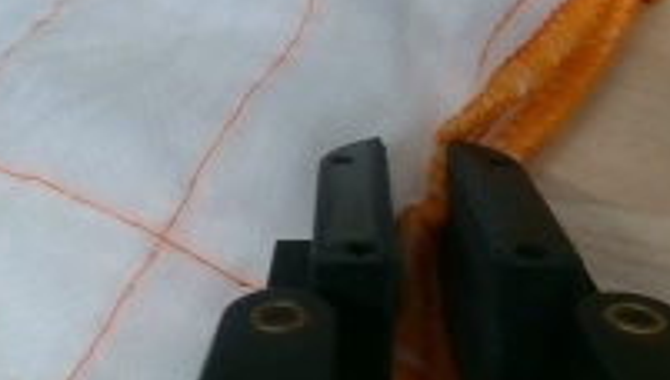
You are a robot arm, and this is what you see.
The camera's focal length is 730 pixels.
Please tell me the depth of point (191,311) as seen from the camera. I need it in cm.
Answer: I'd estimate 9.7 cm.
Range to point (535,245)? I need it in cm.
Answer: That's 7.4 cm.
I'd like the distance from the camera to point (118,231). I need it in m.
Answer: Point (118,231) sits about 0.115 m away.
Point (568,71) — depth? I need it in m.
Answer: The depth is 0.103 m.
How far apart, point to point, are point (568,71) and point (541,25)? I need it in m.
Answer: Just about 0.008 m.
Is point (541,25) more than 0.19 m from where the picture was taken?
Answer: no
